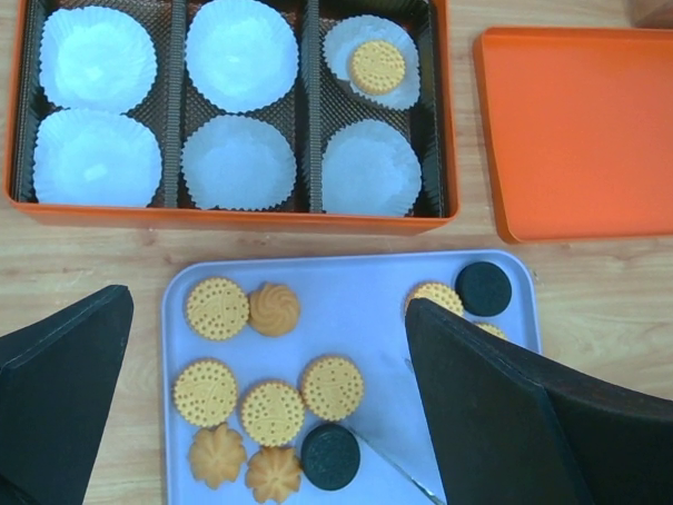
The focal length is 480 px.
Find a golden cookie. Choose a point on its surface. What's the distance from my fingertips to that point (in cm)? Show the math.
Where the fingertips would meet: pixel (266, 302), depth ≈ 14.9 cm
Golden cookie: pixel (216, 305), depth ≈ 36.1 cm
Ahead = object depth - fingertip depth = 36.1 - 14.9 = 21.2 cm
Right of the fingertips ≈ -3.9 cm
Down from the fingertips ≈ 2.8 cm
Total distance = √(ahead² + right² + down²) = √(21.2² + (-3.9)² + 2.8²) = 21.7 cm
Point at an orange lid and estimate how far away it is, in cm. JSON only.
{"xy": [605, 99], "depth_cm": 45.9}
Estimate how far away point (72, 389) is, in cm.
10.8
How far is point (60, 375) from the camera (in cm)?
10.2
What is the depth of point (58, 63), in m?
0.35
